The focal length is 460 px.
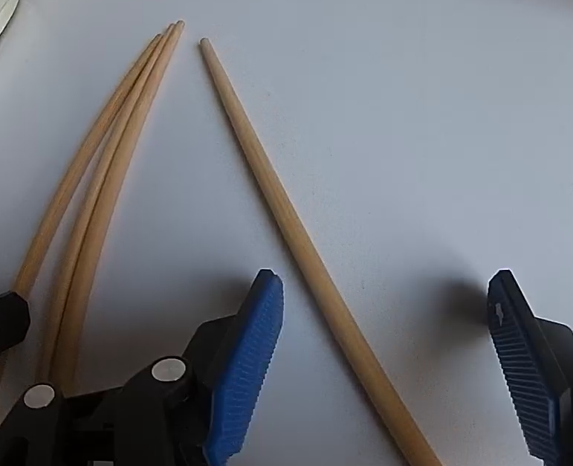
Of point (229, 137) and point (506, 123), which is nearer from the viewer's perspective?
point (506, 123)

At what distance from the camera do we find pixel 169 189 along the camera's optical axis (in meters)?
0.163

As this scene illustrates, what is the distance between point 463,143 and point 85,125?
0.535 ft

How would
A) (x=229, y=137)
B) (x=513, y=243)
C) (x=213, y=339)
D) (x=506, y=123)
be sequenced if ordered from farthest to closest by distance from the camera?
(x=229, y=137), (x=506, y=123), (x=513, y=243), (x=213, y=339)

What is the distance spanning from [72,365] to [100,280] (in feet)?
0.103

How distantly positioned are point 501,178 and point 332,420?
0.092 meters

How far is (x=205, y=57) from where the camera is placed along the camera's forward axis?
0.197m

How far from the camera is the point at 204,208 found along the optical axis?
0.511ft

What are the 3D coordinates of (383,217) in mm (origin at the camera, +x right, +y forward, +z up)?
(30, 139, 5)

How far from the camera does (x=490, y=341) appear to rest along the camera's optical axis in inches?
4.46

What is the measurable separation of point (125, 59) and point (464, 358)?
0.672 feet

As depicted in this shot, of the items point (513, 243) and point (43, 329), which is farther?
point (43, 329)

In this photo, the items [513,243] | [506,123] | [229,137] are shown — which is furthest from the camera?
[229,137]

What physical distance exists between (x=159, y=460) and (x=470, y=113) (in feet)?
0.478

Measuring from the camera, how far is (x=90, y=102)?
0.202 meters

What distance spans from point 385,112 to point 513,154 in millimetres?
49

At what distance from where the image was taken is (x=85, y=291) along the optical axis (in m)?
0.147

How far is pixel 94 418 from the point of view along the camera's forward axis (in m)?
0.079

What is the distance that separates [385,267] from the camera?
5.16 inches

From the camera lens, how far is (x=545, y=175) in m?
0.132

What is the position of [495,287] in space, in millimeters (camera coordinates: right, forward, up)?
(52, 108, -15)

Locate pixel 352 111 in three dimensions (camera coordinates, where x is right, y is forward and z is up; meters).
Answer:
(0.024, 0.163, 0.045)
